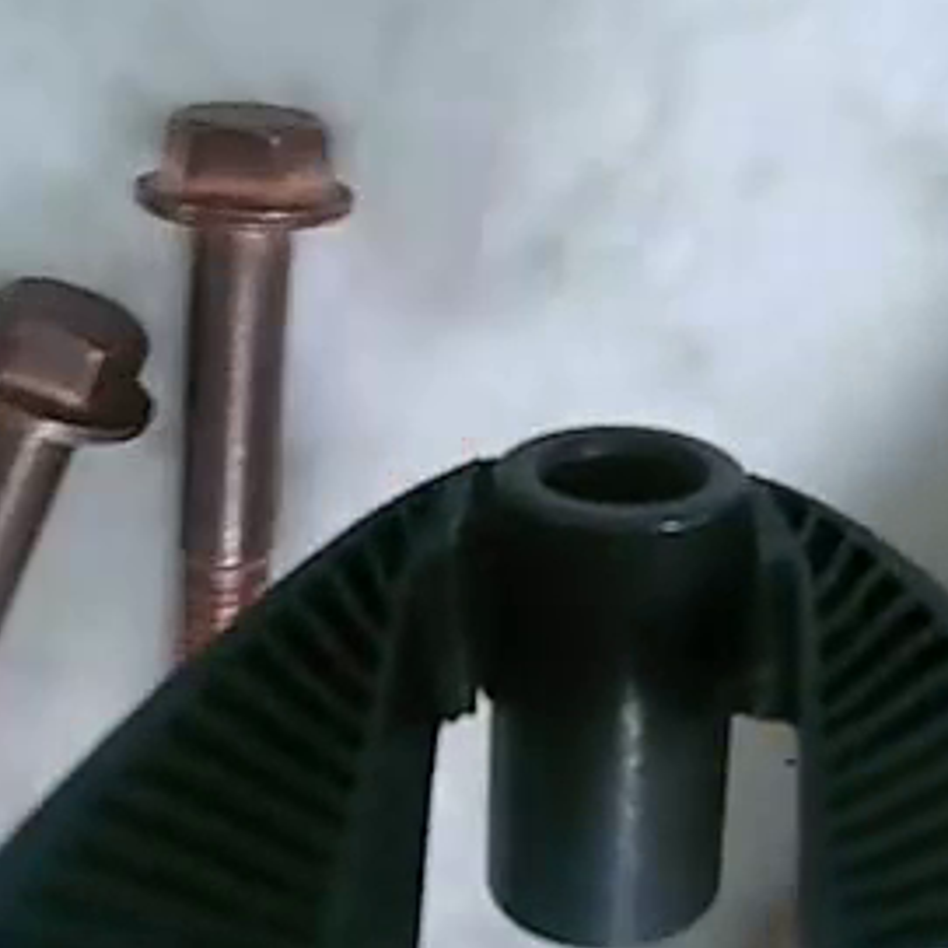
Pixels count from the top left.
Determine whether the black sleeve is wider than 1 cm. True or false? True
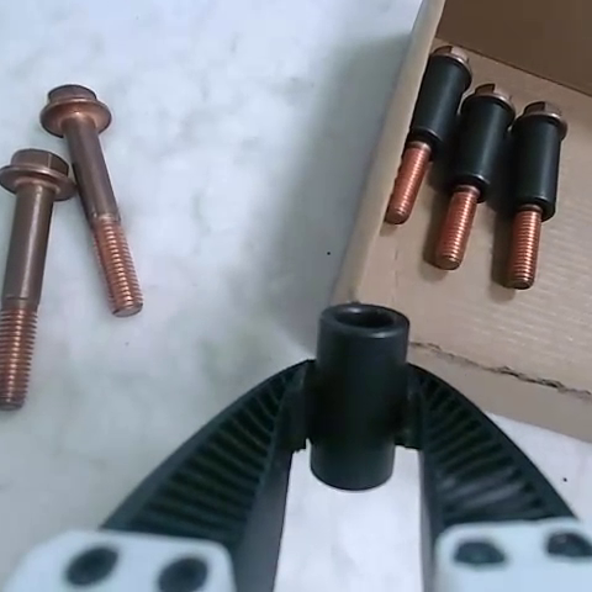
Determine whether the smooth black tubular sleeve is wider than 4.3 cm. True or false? False
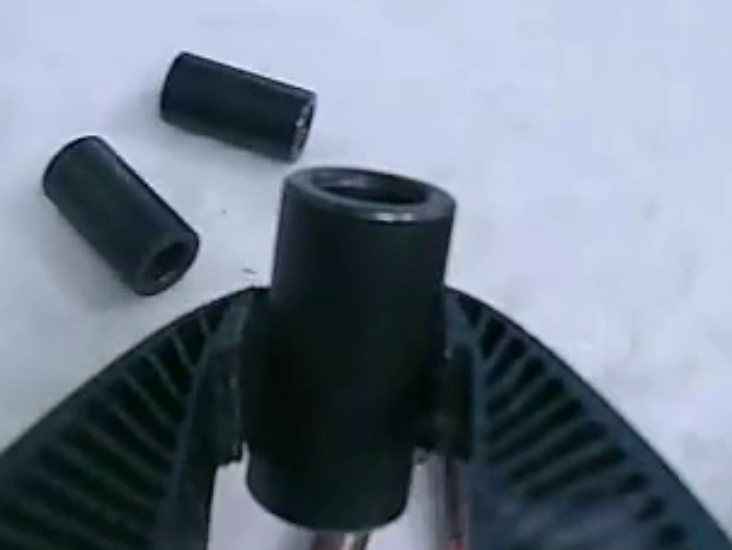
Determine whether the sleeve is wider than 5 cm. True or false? False
